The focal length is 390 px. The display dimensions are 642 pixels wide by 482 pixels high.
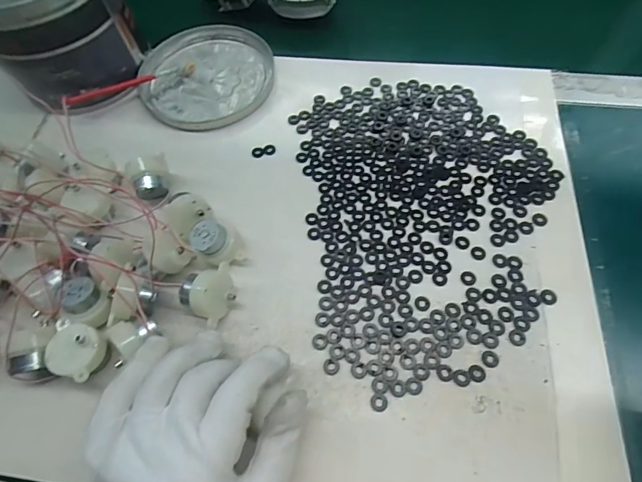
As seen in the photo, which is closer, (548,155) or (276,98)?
(548,155)

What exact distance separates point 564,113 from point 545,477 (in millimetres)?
290

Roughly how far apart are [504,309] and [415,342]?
0.219ft

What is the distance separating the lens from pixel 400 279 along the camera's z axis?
0.923ft

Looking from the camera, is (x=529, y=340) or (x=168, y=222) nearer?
(x=529, y=340)

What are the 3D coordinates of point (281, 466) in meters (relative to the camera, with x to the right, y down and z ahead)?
(-0.021, 0.121, 0.212)

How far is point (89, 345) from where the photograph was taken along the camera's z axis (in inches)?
9.81

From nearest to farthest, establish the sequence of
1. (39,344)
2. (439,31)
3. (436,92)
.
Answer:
(39,344), (436,92), (439,31)

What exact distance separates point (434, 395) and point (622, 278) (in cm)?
16.2

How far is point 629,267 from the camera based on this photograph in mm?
280

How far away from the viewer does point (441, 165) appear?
0.325m

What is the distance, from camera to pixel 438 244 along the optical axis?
0.961ft

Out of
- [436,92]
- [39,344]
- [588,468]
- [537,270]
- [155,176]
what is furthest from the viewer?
[436,92]

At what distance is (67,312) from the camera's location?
10.27 inches

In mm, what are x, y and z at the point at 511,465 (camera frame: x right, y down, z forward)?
(111, 130, 228)

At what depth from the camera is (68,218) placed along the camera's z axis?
300mm

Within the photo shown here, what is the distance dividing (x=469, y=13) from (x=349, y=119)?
0.759 metres

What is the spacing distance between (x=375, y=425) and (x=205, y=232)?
168 mm

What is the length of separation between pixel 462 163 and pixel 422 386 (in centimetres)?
18.3

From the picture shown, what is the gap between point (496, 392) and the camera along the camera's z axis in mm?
243

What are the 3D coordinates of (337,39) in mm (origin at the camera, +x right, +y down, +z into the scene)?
(40, -473, 917)

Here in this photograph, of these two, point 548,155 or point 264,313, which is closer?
point 264,313

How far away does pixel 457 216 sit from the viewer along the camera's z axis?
0.303m
